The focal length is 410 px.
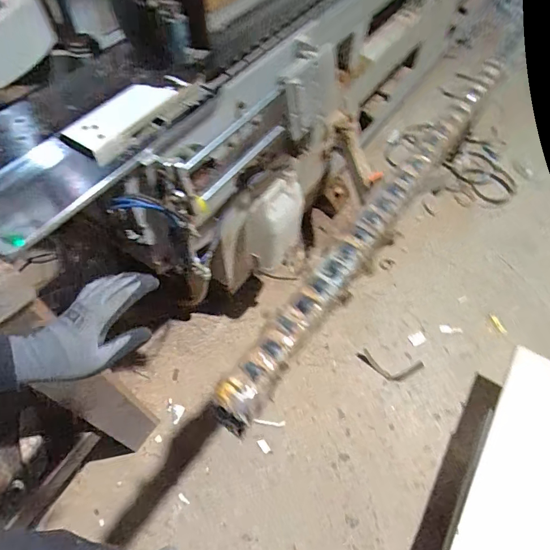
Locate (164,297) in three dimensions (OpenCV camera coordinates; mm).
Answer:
(-413, 83, 1518)

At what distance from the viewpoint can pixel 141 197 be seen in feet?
2.497

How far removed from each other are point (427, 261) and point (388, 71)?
32.02 inches

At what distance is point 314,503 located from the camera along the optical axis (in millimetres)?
1282

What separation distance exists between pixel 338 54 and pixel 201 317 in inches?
40.16

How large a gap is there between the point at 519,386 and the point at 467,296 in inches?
18.70

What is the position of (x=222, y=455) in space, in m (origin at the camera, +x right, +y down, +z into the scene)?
(-0.172, 0.594, 1.339)

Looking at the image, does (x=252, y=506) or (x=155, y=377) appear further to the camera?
(x=155, y=377)

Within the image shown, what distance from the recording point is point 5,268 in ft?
1.960

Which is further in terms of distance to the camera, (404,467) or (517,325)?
(517,325)

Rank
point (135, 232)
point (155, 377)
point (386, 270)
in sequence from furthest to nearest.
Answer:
1. point (386, 270)
2. point (155, 377)
3. point (135, 232)

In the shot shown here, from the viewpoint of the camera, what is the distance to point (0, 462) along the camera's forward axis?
98.7 cm

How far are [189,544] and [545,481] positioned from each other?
1024mm

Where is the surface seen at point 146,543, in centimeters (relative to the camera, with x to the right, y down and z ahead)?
(-37.7, 78.5, 118.9)

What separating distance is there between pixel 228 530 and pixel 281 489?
197mm

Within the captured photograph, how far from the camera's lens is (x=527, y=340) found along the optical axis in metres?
1.553

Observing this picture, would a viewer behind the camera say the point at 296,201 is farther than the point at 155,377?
No

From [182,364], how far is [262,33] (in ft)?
3.595

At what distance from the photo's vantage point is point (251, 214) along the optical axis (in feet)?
3.941

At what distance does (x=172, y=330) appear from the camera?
1.549 meters

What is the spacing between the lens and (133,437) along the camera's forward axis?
120.6 cm

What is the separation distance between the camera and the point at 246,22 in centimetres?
81.5

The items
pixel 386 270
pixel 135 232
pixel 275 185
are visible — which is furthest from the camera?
pixel 386 270
